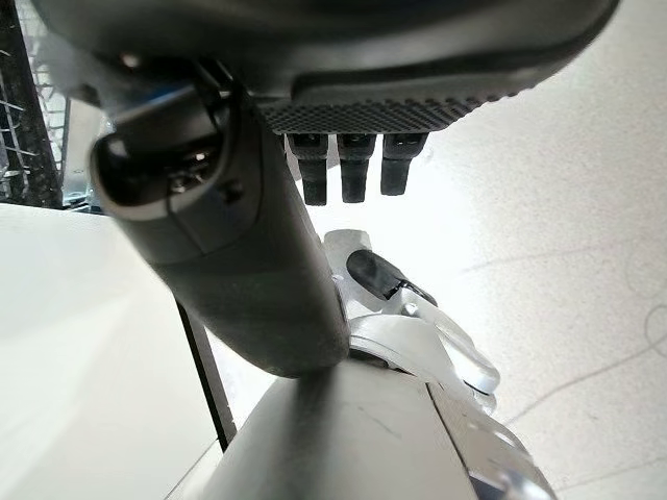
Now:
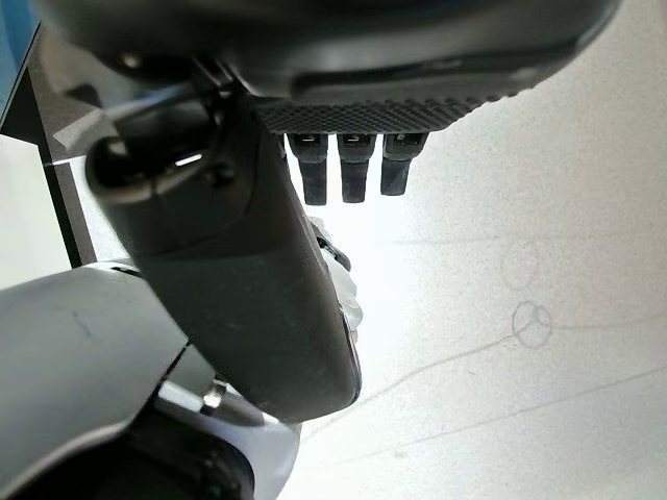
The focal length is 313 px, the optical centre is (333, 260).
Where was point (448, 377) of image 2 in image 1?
[574, 402]
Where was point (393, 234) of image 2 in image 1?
[487, 251]
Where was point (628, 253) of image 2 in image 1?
out of view
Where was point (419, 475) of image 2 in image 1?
out of view
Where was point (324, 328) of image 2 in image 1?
on the gripper
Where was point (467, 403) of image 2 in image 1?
[600, 430]
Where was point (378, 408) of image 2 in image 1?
hidden
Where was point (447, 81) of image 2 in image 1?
on the gripper
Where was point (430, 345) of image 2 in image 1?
[547, 367]
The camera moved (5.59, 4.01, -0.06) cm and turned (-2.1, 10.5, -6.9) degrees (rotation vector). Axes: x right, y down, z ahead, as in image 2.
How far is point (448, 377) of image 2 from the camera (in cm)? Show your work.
Match in image 1: (574, 402)
Lens distortion: small
Without the rotation = (574, 402) rotated by (2.1, -10.5, 6.9) degrees = (475, 396)
Disparity in x = 475 - 448 = 27 px
Pixels from centre = 475 - 333 = 142 px
Depth = (focal length · move right - pixels from centre · move ahead) / disparity = (313 · 5.59 - 142 · (-0.06)) / 27 = (1749.67 - (-8.52)) / 27 = 1758.19 / 27 = 65.1 cm
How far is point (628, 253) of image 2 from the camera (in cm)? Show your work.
Match in image 1: out of view, so can't triangulate
Estimated depth ≈ 63.3 cm
